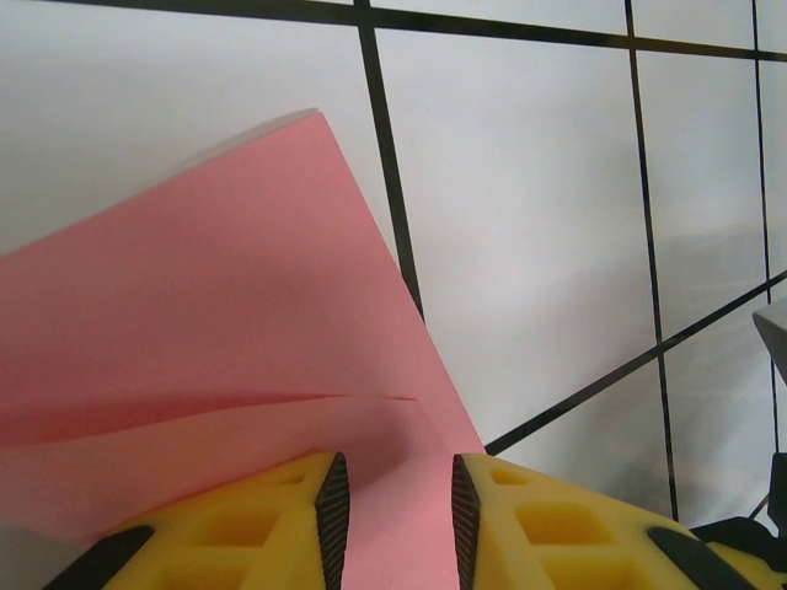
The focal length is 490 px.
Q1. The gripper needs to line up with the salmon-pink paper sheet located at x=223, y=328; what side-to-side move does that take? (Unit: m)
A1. left 0.029

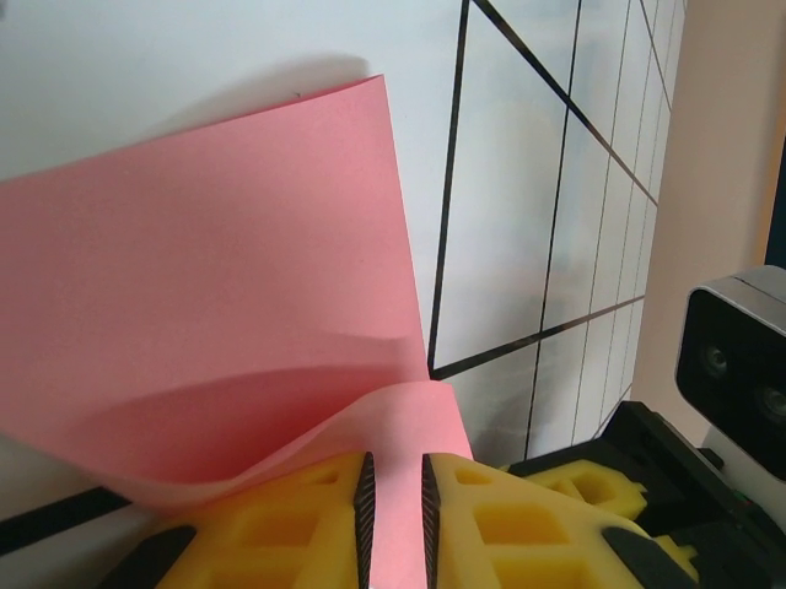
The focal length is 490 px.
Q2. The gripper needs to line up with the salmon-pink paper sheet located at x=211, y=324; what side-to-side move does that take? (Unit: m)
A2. left 0.027

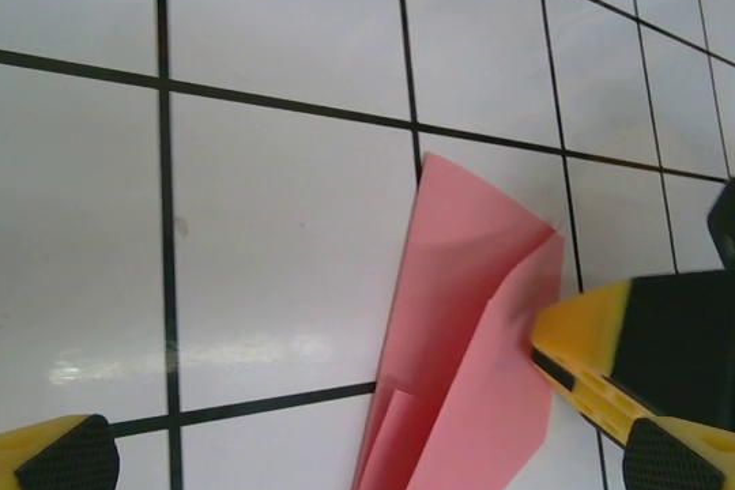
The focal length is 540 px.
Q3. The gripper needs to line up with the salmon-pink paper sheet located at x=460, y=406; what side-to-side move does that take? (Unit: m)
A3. right 0.037

